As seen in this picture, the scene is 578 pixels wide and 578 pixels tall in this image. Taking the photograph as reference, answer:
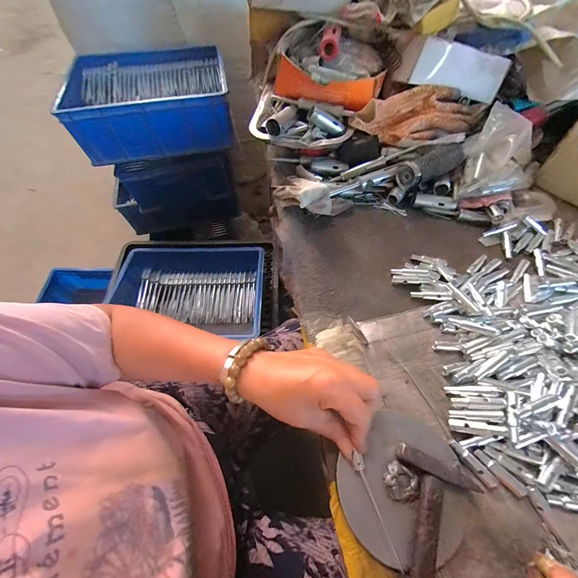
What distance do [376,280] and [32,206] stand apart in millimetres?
1529

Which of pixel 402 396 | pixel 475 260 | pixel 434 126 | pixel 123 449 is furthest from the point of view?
pixel 434 126

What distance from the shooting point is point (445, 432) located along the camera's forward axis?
0.976 ft

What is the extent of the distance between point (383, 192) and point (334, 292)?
226 millimetres

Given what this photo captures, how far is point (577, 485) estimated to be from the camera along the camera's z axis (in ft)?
0.91

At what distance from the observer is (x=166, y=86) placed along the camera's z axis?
84.5 centimetres

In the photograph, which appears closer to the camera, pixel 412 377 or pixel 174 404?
pixel 412 377

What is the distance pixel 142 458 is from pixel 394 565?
0.25m

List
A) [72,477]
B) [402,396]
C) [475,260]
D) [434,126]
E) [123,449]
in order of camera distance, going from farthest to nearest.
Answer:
1. [434,126]
2. [475,260]
3. [402,396]
4. [123,449]
5. [72,477]

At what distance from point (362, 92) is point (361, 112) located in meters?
0.04

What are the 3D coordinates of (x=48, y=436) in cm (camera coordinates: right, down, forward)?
(-18.7, 11.4, 20.9)

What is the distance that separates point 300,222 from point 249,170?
1005mm

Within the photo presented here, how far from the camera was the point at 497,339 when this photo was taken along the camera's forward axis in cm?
33.7

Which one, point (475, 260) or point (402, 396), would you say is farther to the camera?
point (475, 260)

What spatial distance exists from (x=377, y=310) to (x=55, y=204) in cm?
148.4

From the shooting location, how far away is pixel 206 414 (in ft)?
1.44

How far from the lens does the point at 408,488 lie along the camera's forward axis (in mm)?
263

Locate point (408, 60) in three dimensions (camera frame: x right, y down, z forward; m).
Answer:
(0.209, -0.401, 0.472)

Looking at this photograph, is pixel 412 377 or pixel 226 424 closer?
pixel 412 377

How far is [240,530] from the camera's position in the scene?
38.4 cm

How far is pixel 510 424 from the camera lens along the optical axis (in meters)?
0.28

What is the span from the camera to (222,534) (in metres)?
0.33

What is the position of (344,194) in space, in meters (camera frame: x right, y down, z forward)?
(0.096, -0.161, 0.462)
